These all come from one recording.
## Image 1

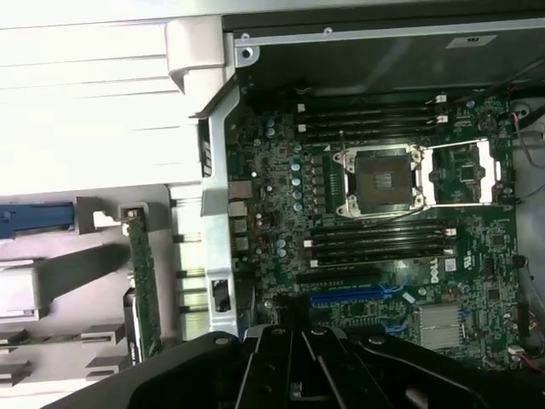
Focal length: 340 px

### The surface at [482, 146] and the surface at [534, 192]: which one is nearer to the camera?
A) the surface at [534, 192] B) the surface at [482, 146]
B

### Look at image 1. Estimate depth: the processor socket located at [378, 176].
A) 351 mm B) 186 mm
A

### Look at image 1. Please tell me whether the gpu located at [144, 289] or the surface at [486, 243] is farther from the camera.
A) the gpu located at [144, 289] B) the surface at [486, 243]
B

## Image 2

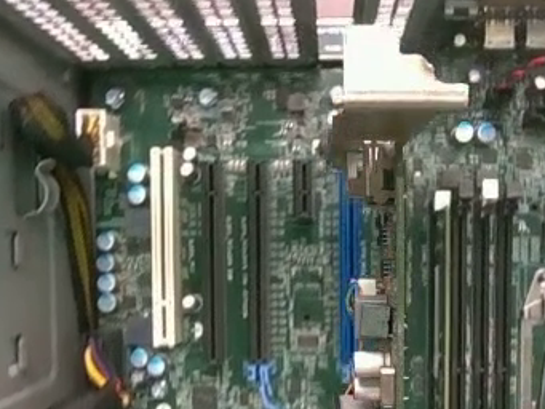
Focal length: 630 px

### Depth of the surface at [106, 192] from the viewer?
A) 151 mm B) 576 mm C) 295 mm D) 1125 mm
C

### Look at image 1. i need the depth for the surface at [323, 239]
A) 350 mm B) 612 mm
A

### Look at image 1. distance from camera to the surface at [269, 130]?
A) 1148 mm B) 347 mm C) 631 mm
B

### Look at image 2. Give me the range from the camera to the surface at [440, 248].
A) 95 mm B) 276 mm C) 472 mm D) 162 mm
B

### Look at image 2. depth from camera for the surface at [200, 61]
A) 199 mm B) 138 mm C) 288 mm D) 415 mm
C

